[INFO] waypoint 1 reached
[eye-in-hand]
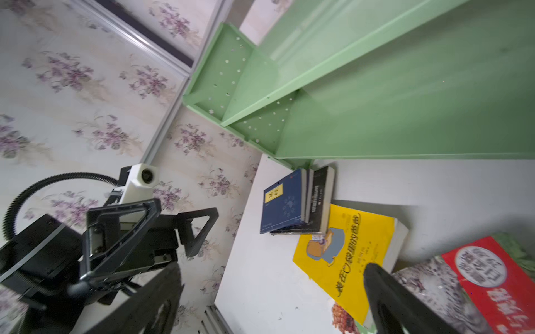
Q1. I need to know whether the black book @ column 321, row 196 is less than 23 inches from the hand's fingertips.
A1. Yes

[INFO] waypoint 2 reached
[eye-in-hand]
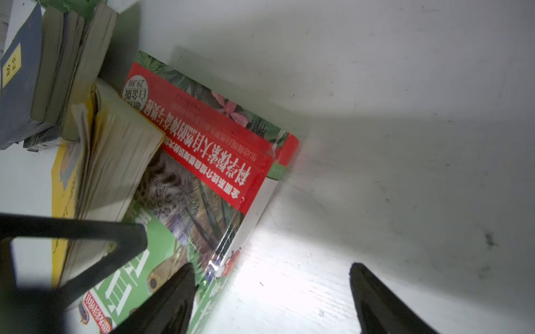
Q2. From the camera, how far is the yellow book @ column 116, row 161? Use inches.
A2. Close to 5.7 inches.

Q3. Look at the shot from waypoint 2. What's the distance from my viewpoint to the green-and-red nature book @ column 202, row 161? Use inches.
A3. Around 5.8 inches.

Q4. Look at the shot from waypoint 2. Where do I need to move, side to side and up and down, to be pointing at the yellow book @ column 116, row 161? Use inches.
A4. Adjust 4.7 inches left and 1.0 inches up.

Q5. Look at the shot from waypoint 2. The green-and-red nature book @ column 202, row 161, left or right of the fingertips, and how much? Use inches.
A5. It comes to 2.1 inches left.

